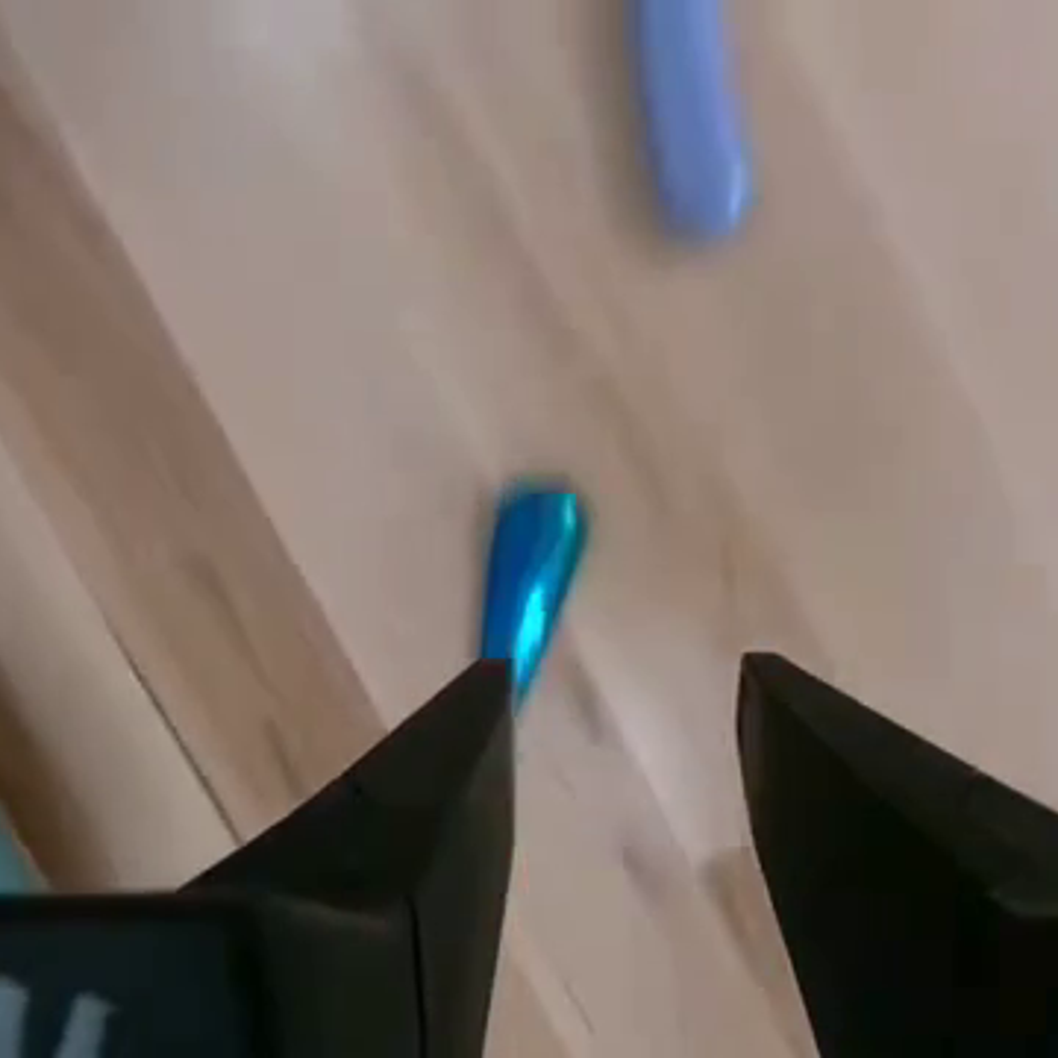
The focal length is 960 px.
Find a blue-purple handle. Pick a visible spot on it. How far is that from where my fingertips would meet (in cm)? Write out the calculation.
Where the fingertips would meet: pixel (640, 695), depth: about 10.9 cm
Blue-purple handle: pixel (689, 98), depth: about 17.6 cm
Forward = object depth - fingertip depth = 17.6 - 10.9 = 6.7 cm
Right of the fingertips: about 1.6 cm
Down from the fingertips: about -9.9 cm
Distance = sqrt(forward^2 + right^2 + down^2) = sqrt(6.7^2 + 1.6^2 + (-9.9)^2) = 12.1 cm
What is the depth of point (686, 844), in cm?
19.9
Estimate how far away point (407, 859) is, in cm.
6.2
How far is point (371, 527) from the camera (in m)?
0.195
